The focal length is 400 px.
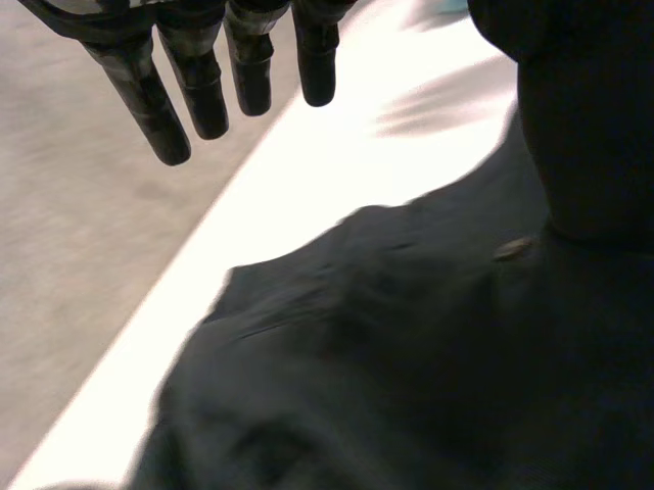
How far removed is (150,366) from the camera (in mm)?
511

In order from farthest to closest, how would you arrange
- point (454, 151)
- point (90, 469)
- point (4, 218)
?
point (4, 218) → point (90, 469) → point (454, 151)

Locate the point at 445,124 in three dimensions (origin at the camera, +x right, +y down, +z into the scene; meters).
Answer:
(0.109, -0.116, 0.374)

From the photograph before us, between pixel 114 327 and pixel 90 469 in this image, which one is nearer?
pixel 90 469

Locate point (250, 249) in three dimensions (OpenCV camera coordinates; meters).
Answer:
(-0.096, 0.001, 0.501)

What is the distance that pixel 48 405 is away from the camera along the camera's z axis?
0.634m

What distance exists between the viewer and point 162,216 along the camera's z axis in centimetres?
71.3

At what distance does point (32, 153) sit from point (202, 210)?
0.270 meters

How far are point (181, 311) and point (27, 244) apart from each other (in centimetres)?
28.0

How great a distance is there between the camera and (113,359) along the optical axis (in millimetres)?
623

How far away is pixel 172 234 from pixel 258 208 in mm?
243

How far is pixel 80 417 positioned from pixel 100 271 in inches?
8.89

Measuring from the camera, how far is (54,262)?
627 millimetres

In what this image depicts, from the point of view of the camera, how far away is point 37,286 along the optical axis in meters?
0.616

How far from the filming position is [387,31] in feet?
2.045

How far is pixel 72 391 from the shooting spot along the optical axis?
2.125 ft

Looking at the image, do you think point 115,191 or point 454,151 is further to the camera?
point 115,191

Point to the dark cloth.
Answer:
[387,358]
